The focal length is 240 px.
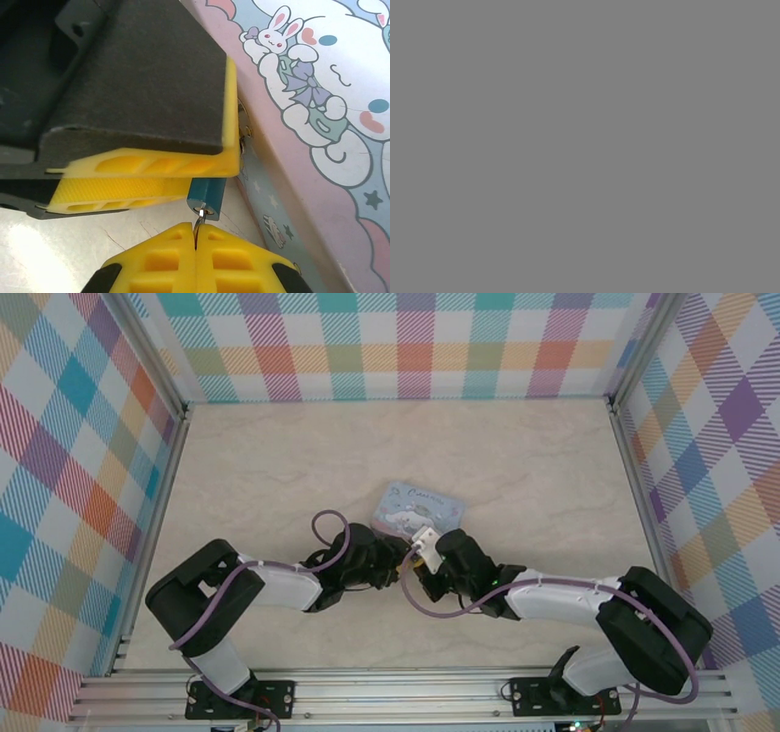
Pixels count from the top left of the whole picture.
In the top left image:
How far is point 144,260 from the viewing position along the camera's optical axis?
6.9cm

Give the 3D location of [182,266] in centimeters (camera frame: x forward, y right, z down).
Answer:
(6.3, -0.3, 3.2)

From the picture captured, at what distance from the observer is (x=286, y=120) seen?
0.086 m

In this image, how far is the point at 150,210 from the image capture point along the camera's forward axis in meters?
0.148

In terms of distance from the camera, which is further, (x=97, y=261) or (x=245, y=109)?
(x=97, y=261)

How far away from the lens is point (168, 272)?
0.198 ft

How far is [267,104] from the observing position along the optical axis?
0.090 m

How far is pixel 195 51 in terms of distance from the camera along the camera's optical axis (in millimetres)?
70

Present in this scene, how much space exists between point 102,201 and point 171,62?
55mm

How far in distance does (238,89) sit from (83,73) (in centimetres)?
6.3

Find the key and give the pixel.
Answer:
[200,215]

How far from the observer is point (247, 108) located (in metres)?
0.094

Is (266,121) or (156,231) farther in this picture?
(156,231)

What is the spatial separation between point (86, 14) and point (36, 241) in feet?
0.465

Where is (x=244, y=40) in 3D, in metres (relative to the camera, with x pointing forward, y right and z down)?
(0.102, 0.022, -0.046)

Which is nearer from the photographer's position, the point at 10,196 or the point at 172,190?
the point at 10,196

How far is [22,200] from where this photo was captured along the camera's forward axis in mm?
72

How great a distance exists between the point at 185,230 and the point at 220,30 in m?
0.086
